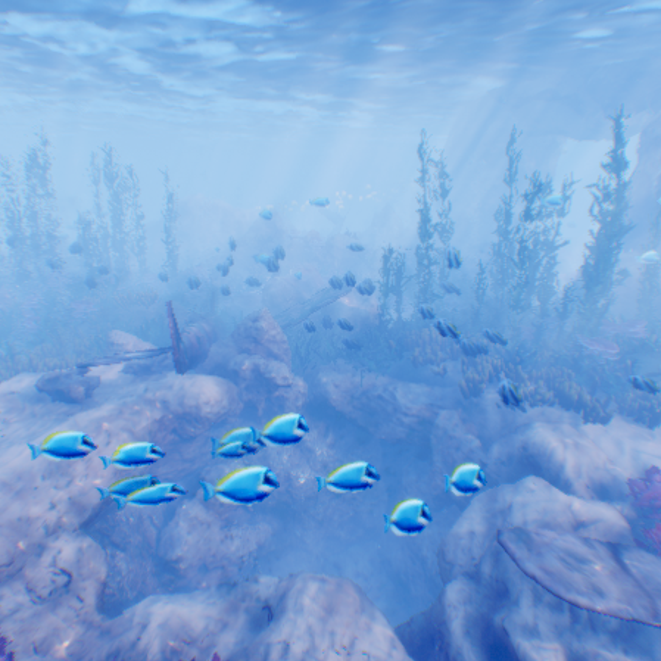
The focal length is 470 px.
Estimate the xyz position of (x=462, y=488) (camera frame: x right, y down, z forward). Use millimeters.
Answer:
(1550, 1839, 5735)

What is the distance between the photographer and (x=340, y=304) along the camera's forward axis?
69.2ft

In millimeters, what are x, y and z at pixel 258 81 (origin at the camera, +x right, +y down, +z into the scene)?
(-4497, -15410, 28100)

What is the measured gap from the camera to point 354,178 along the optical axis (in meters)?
76.9

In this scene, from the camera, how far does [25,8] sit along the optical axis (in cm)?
1632

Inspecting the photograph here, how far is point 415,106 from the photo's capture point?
3685 cm

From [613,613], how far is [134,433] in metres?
9.96

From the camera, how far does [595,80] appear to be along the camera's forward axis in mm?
25104

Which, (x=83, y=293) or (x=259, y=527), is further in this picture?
(x=83, y=293)

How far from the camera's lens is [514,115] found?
3092cm

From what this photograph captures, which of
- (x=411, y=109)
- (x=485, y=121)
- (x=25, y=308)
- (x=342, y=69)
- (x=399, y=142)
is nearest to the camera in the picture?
(x=25, y=308)

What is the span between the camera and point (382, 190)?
7422 cm

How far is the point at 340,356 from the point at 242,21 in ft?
45.1

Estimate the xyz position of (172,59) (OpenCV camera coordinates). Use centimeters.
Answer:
(-812, -1395, 2316)

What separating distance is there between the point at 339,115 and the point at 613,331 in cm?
3268

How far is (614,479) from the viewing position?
10.7m

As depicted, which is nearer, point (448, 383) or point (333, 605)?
point (333, 605)

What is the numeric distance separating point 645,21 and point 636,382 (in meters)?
16.4

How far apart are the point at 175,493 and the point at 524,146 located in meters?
35.9

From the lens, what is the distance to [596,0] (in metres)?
16.1

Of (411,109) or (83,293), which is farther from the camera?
(411,109)

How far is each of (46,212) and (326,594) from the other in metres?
24.9

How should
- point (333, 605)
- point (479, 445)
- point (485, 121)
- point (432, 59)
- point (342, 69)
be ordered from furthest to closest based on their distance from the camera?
point (485, 121) → point (342, 69) → point (432, 59) → point (479, 445) → point (333, 605)
